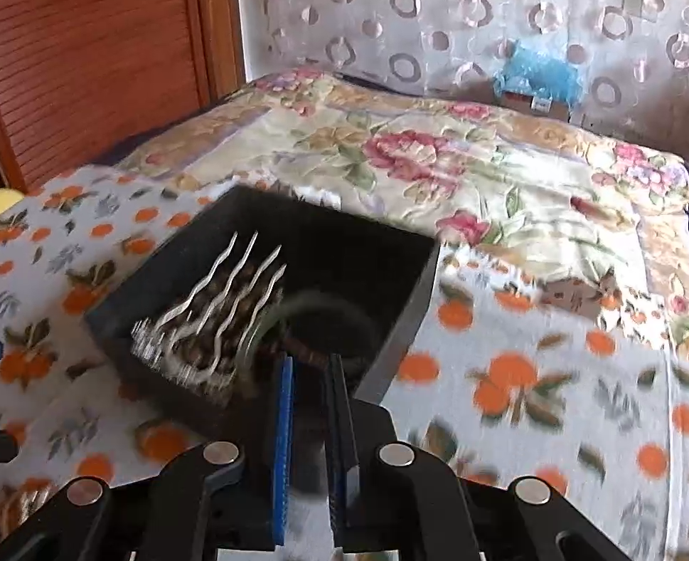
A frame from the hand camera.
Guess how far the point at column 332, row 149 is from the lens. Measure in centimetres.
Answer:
103.4 centimetres.
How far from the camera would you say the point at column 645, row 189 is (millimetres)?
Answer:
928 millimetres.
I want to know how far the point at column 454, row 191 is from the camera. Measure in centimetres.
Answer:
88.3 centimetres.
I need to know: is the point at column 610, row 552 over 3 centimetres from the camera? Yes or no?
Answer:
Yes.
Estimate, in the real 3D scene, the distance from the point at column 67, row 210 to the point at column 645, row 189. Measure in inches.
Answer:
47.6 inches.
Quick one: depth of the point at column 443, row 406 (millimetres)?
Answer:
209 millimetres.
